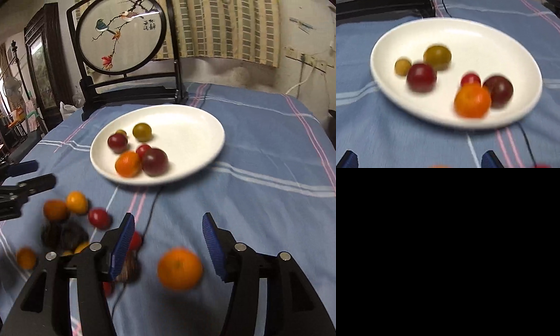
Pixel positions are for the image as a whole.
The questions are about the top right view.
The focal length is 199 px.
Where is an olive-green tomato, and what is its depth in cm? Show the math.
Pixel: (437, 57)
Edges: (427, 48), (449, 64)
Size in pixels = √((449 - 427)² + (64 - 48)²) = 27 px
Physical size ≈ 4.0 cm
Depth = focal length × physical size / size in pixels = 199 × 4.0 / 27 = 29.5 cm
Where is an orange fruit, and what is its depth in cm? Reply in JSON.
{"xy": [472, 100], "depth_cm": 21.1}
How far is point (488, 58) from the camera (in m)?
0.32
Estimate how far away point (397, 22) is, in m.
0.41
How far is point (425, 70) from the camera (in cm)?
24.3
